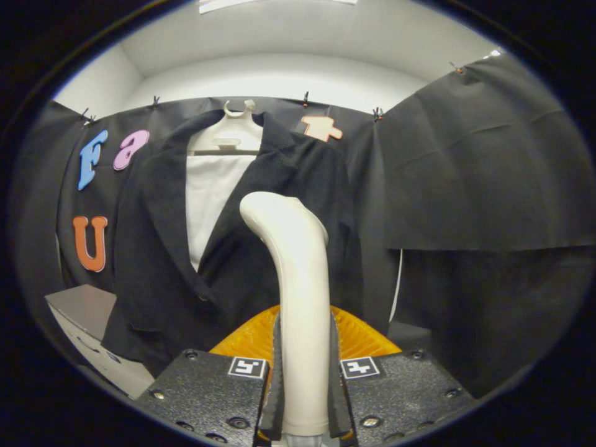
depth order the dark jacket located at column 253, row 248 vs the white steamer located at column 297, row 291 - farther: The dark jacket
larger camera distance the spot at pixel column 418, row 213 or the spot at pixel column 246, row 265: The spot at pixel column 418, row 213
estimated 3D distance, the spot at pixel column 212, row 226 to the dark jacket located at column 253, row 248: 6.5 cm
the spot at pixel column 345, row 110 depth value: 81.0 cm
